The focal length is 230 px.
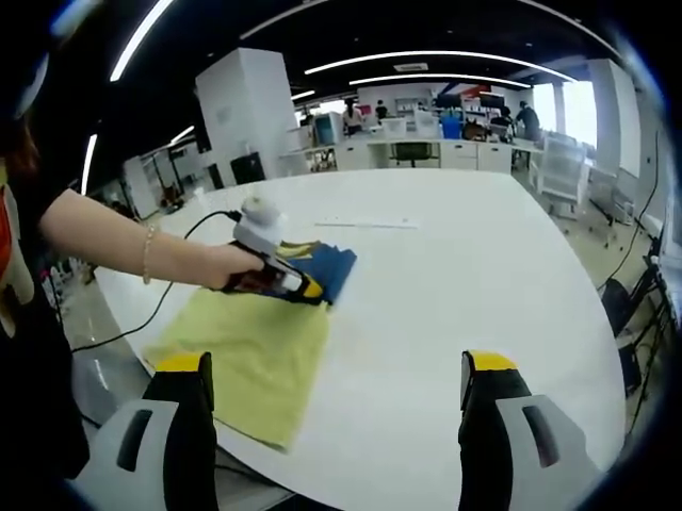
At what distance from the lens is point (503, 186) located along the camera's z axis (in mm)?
676

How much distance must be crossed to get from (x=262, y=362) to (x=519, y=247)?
0.556m

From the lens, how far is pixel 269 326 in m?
0.355

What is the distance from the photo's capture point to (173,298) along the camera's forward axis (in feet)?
1.556

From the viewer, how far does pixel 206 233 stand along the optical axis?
800 mm

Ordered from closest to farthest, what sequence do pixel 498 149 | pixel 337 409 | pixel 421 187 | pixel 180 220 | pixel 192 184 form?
pixel 337 409
pixel 421 187
pixel 180 220
pixel 498 149
pixel 192 184

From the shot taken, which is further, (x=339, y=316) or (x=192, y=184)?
(x=192, y=184)

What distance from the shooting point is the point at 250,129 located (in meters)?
2.526

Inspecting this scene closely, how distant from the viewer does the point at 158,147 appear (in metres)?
3.982

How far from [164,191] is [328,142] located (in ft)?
16.366

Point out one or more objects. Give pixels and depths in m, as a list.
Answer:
- pale strip [369, 224]: 0.593 m
- yellow-green cloth [250, 357]: 0.305 m
- worktop [469, 266]: 0.379 m
- garment [328, 266]: 0.449 m

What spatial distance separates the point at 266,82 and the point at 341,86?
13.447 ft

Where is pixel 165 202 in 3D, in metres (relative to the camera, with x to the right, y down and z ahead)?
(-4.543, -1.423, 4.619)

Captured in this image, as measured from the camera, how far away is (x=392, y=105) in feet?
18.709

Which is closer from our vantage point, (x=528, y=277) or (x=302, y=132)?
(x=528, y=277)

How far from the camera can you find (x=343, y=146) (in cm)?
230.6

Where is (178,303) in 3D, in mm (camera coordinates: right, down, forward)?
(-394, 119, 453)

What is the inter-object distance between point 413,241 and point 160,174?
6.486 meters
